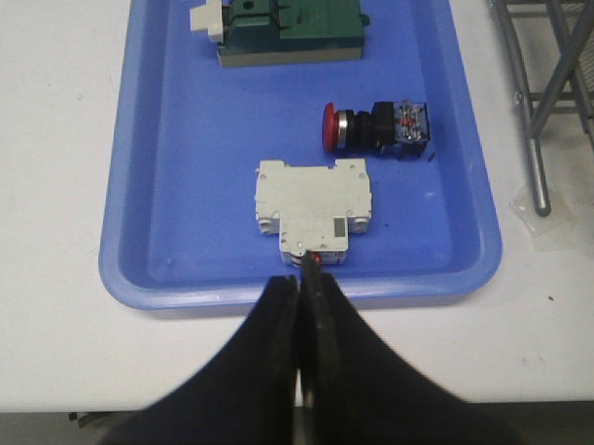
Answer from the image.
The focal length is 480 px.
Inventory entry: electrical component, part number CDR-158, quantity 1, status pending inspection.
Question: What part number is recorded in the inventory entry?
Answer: The recorded part number is CDR-158.

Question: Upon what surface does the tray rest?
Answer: A white tabletop.

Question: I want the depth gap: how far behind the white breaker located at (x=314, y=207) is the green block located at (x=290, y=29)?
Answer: approximately 2.3 inches

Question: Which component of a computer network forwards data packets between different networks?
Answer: A router.

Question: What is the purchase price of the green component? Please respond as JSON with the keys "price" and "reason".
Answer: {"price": null, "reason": "The purchase price cannot be determined from the photo."}

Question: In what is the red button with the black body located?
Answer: The red button with the black body is located in a blue tray.

